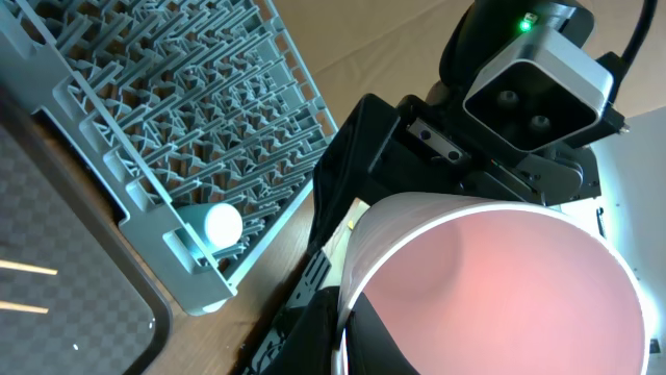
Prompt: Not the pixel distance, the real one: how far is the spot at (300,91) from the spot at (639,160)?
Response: approximately 2648 mm

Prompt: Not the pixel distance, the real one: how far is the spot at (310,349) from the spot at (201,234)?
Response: approximately 383 mm

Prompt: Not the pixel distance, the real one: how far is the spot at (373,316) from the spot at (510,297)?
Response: approximately 80 mm

